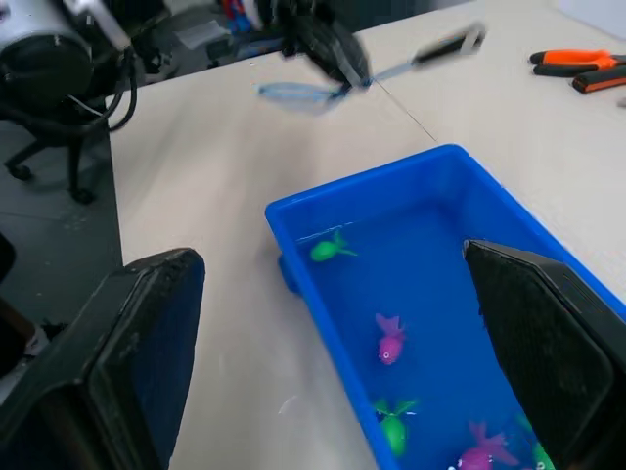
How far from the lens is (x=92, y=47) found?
0.940ft

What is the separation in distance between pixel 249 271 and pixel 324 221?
8.8cm

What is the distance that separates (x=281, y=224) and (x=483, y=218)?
185 millimetres

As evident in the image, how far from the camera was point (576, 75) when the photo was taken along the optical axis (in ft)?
1.802

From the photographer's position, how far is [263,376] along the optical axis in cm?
31.5

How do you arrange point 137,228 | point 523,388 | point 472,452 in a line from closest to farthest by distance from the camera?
point 523,388 → point 472,452 → point 137,228

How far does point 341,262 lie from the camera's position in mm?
363

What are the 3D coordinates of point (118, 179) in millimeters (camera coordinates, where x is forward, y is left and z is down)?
(497, 254, -68)

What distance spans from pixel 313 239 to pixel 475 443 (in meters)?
0.213

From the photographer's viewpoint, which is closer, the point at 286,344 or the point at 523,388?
the point at 523,388

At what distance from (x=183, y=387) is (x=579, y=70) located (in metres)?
0.684

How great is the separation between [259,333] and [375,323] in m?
0.101

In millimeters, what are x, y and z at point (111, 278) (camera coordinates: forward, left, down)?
(73, 39, 9)

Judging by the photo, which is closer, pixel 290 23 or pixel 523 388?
pixel 523 388

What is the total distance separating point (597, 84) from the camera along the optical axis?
535 mm

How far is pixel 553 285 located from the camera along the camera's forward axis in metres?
0.067

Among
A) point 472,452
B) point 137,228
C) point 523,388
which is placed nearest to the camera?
point 523,388

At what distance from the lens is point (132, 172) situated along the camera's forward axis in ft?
1.655

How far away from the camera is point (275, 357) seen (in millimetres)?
322

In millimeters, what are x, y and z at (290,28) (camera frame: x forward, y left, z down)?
(262, 15, -139)

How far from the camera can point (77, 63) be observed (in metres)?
0.282

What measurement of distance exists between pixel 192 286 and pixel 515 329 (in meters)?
0.068
